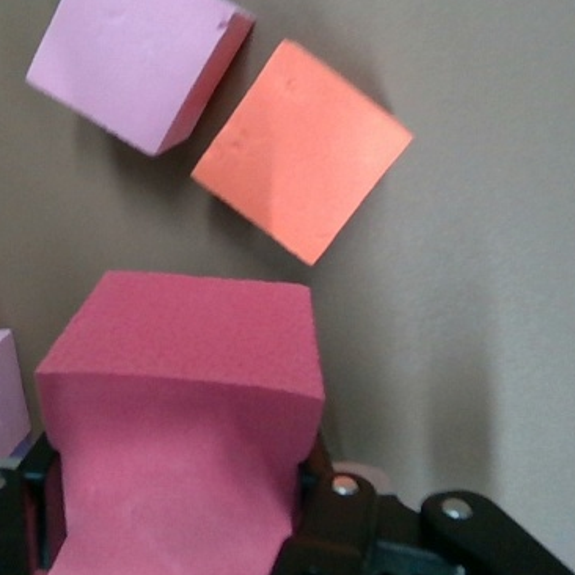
Operator: What's the z-distance of the orange block at (307, 145) from the camera? Tell me briefly.
Robot: It's roughly 22.6 cm from the lens.
Operator: Give the 3D distance separating the orange block at (307, 145) and the pale pink block at (135, 51). Tell me briefly.
Robot: Close to 7.3 cm.
Operator: Width of the orange block at (307, 145) greater than 10 cm? Yes or no?
Robot: no
